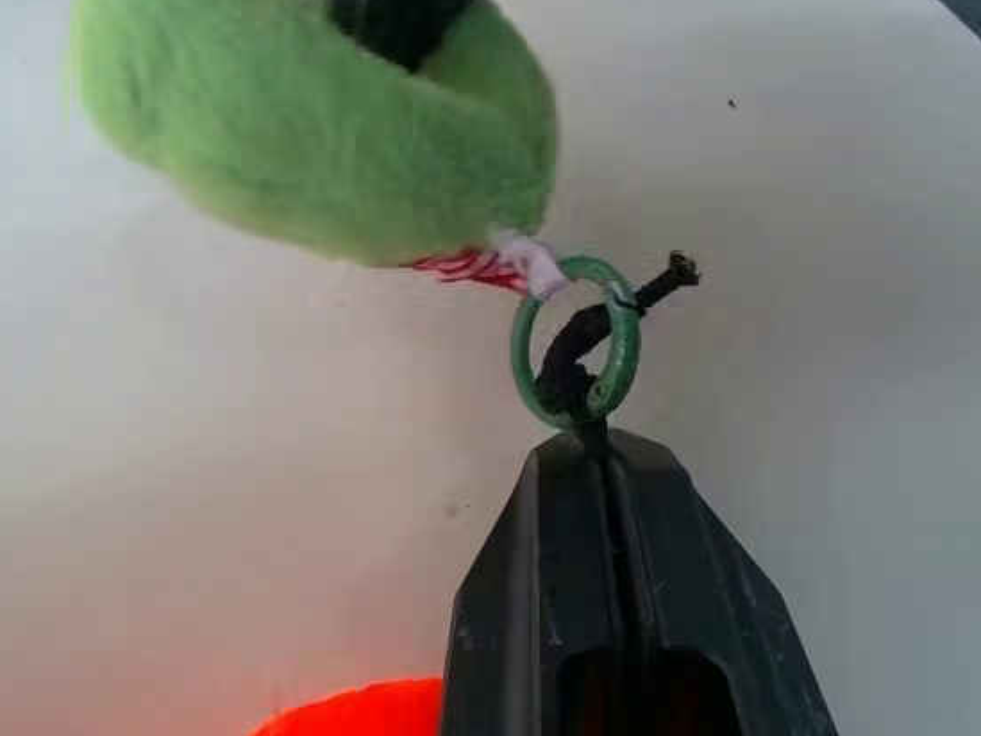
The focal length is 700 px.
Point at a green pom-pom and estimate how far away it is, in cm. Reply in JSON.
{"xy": [224, 81], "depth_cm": 7.3}
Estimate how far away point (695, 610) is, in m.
0.06
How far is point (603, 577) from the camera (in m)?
0.07
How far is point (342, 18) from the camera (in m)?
0.09
